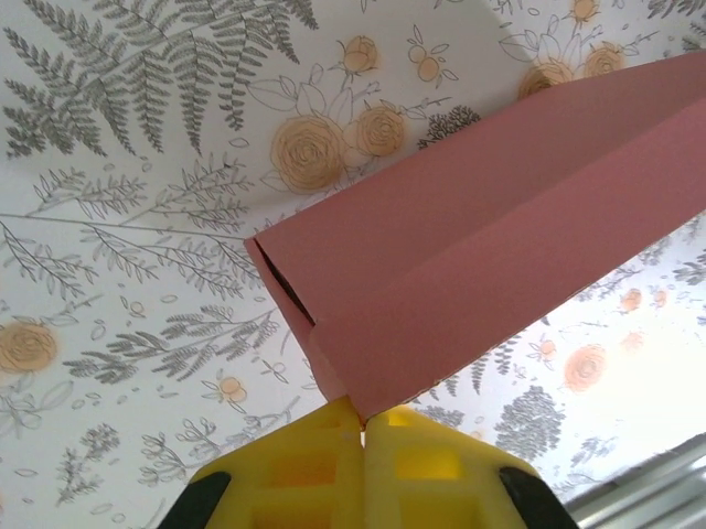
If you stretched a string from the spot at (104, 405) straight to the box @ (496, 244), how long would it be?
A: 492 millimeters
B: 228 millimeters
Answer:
B: 228 millimeters
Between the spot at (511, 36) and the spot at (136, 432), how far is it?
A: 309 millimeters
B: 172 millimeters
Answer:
A: 309 millimeters
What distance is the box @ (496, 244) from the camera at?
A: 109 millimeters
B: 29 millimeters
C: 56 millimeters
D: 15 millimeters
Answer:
A: 109 millimeters
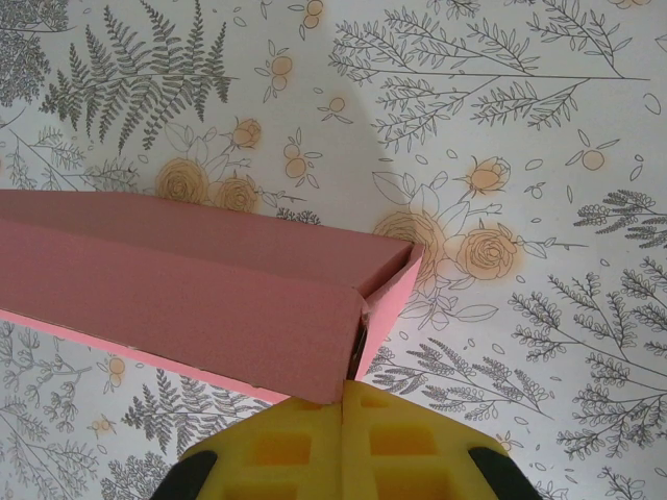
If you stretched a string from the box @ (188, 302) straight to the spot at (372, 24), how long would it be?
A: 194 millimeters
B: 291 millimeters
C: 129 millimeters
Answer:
A: 194 millimeters
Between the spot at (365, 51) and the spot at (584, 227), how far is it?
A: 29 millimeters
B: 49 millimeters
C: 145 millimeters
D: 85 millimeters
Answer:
C: 145 millimeters
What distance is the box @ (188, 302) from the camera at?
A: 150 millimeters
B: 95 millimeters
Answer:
B: 95 millimeters
